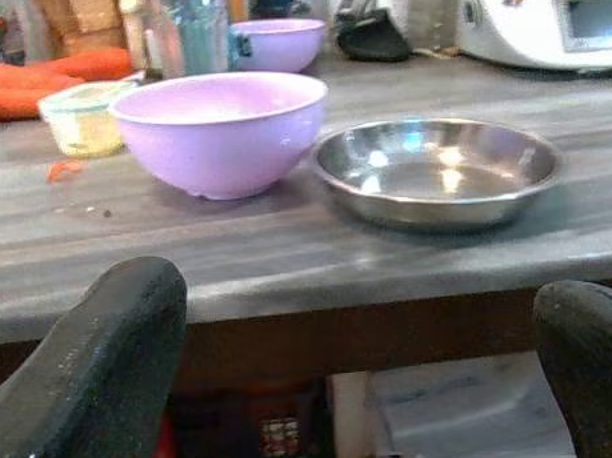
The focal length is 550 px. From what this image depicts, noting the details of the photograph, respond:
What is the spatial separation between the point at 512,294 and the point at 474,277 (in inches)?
1.05

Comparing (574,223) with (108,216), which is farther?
(108,216)

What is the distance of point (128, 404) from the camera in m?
0.073

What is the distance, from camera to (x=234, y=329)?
0.277 metres

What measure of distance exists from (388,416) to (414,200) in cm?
57.3

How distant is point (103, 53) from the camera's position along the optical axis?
73.8 centimetres

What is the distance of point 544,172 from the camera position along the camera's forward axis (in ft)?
1.089

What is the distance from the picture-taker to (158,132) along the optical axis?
31.8cm

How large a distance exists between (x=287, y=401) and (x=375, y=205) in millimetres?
727

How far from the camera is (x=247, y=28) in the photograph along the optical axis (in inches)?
29.91

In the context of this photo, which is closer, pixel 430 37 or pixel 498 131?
pixel 498 131

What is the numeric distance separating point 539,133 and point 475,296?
23.9 cm

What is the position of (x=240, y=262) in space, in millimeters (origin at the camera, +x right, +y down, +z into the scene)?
(-35, 19, 290)

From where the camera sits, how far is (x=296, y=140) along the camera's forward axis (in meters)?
0.339

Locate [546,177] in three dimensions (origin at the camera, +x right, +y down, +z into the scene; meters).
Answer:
(0.147, -0.031, 0.326)

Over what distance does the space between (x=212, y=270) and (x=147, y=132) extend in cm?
9.7

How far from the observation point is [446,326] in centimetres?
29.0

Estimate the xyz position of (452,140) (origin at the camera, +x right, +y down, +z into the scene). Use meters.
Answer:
(0.105, -0.063, 0.386)

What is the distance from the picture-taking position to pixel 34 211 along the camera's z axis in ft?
1.220

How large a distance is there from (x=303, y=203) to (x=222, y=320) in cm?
10.9

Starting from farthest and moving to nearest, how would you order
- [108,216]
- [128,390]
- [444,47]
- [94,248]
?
[444,47] → [108,216] → [94,248] → [128,390]

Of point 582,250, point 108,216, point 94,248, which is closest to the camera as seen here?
point 582,250

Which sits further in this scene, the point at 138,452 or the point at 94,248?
the point at 94,248
